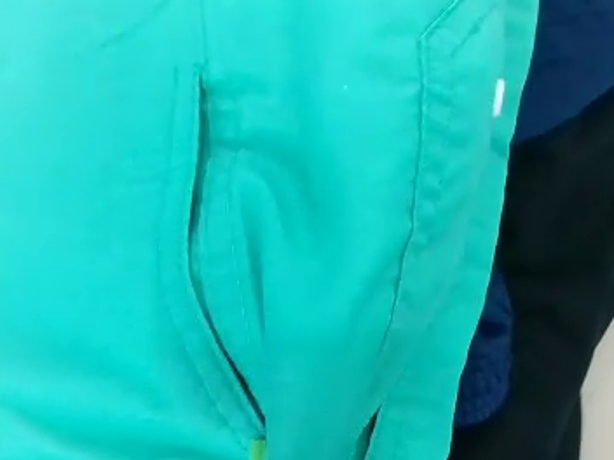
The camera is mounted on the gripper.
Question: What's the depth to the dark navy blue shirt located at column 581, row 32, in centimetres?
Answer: 24.3

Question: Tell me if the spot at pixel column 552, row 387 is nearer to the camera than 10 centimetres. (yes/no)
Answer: No.

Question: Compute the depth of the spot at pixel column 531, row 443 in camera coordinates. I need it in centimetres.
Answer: 24.4

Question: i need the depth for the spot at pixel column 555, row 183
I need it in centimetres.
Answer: 24.8

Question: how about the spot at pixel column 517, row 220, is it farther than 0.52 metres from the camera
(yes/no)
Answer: No.

